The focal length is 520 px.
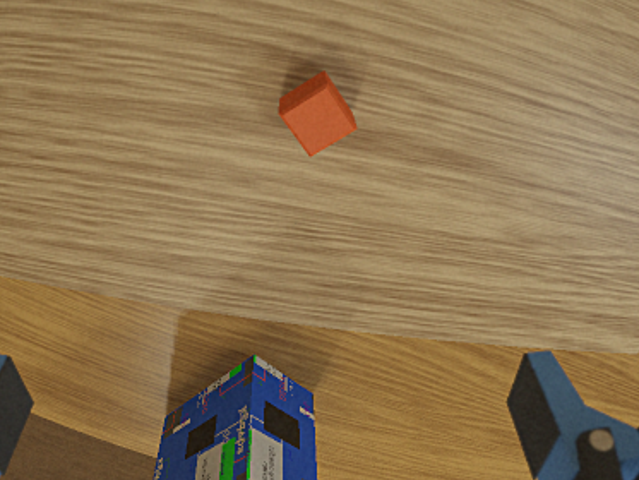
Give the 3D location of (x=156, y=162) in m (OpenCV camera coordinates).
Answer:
(-0.072, -0.034, 0.221)

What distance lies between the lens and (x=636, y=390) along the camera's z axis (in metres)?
0.335

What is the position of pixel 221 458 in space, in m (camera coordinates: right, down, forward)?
(-0.049, 0.109, 0.242)

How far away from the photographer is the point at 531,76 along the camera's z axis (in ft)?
0.676

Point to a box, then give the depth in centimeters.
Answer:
(235, 463), 23.2 centimeters

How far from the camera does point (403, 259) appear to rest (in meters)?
0.255

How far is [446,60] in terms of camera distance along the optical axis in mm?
202

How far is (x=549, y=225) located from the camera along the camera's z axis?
0.248 m

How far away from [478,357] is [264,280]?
13.9cm

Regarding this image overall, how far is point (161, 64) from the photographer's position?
197 millimetres

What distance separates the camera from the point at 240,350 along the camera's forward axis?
286 mm

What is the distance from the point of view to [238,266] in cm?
25.3

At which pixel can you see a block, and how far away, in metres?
(316, 114), 0.190 metres
